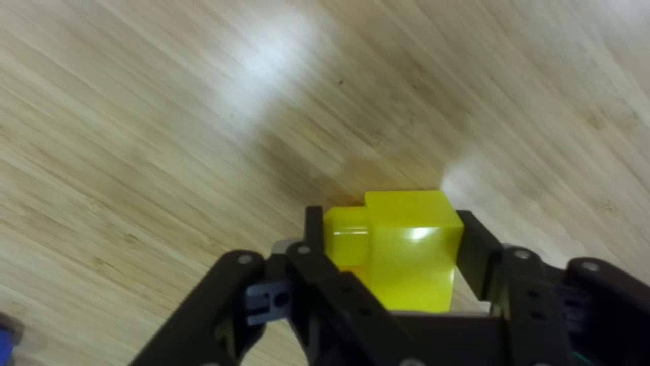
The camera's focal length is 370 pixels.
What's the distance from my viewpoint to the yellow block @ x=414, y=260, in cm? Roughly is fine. 16 centimeters.
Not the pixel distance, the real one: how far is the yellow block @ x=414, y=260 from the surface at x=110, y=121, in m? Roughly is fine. 0.14 meters.
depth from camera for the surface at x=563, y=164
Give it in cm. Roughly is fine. 17 centimeters.
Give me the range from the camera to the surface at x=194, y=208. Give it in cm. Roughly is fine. 18 centimeters.
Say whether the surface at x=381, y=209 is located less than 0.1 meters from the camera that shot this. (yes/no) No.
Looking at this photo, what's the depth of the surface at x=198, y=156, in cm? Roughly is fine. 17 centimeters.
